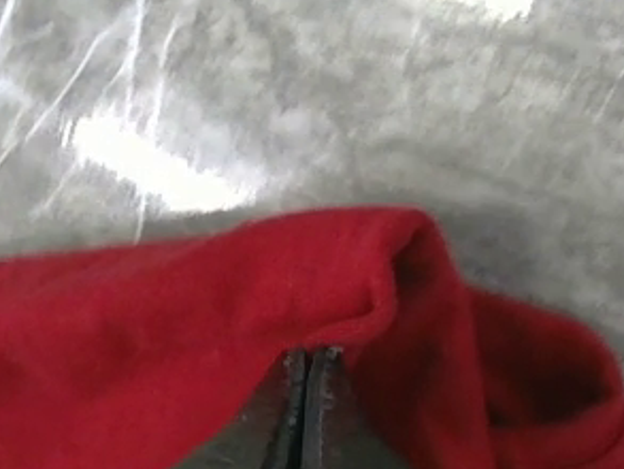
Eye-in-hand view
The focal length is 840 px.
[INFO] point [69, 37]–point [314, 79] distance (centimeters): 6
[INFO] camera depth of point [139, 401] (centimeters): 20
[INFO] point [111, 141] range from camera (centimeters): 20
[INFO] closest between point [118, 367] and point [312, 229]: point [312, 229]
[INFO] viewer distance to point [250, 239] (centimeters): 18
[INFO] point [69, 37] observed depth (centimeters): 20
